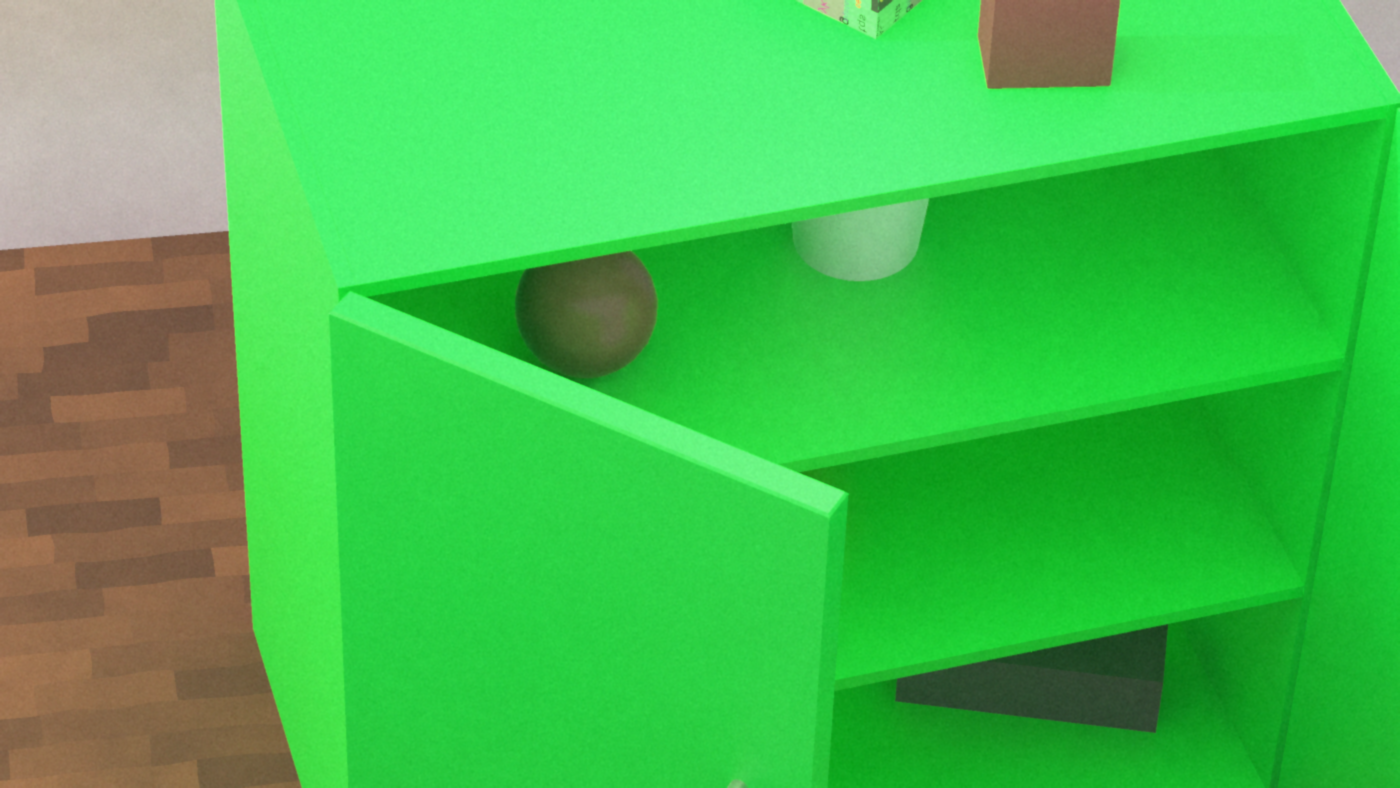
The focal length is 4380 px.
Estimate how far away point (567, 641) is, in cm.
162.5
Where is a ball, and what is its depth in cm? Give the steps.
Position in the image: (587, 313)
Edge pixels: (519, 330), (656, 306)
Span in pixels = sqrt((656 - 519)^2 + (330 - 306)^2) = 139 px
True span ≈ 5.5 cm
Distance = focal length * true span / span in pixels = 4380 * 5.5 / 139 = 173.3 cm
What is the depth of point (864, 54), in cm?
169.4
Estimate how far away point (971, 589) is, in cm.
185.5
